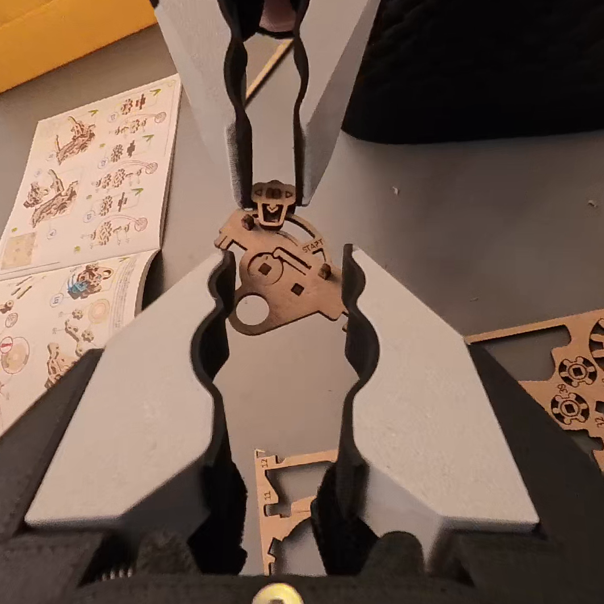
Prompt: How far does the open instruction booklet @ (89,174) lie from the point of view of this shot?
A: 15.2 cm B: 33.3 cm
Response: B

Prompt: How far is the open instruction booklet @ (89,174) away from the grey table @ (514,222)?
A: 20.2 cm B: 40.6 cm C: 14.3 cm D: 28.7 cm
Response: D

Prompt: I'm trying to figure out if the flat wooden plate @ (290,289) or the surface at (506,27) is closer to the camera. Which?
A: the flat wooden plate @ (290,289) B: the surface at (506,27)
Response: A

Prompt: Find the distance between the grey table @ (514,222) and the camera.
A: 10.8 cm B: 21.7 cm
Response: B

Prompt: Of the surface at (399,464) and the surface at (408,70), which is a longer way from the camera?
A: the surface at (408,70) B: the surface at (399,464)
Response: A

